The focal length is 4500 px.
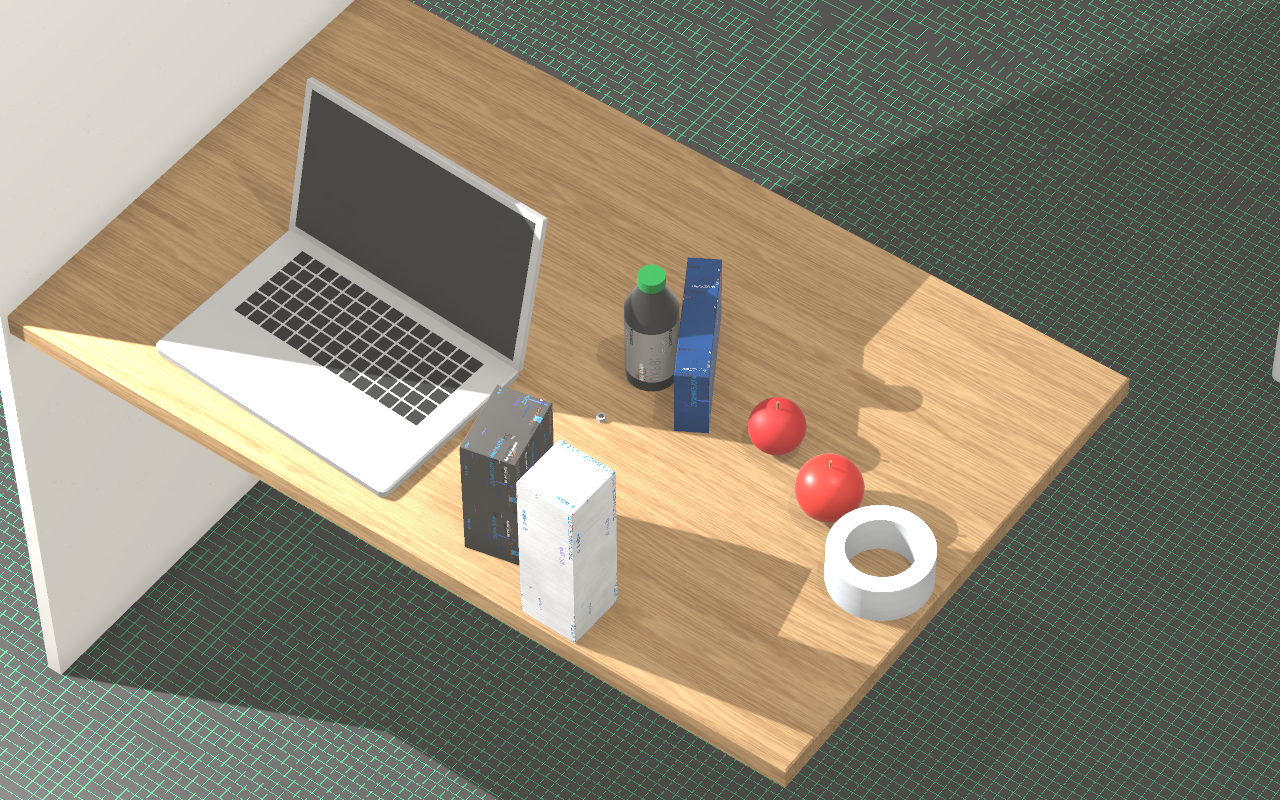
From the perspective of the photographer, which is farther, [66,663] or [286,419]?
[66,663]

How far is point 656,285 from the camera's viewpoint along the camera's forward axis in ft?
15.56

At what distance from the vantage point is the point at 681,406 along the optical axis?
4.78 meters

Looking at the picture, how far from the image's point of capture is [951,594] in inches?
184.97

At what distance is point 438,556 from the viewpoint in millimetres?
4705

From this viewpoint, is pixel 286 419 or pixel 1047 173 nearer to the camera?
pixel 286 419

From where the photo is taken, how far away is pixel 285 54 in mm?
5168

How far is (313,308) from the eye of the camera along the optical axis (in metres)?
4.92

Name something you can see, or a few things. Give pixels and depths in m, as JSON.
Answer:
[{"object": "laptop", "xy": [372, 300], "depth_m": 4.921}]

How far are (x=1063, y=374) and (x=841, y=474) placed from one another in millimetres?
321

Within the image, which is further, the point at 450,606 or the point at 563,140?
the point at 450,606

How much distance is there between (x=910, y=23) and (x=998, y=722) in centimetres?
118.0

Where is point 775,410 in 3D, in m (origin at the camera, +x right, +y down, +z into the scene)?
(0.143, 0.011, 4.757)

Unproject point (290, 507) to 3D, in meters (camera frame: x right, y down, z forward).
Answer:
(-0.433, 0.133, 5.574)

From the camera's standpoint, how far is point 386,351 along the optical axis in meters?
4.87

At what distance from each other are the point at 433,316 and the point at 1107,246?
49.86 inches

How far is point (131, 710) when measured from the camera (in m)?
5.37

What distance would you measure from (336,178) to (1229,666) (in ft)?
4.21
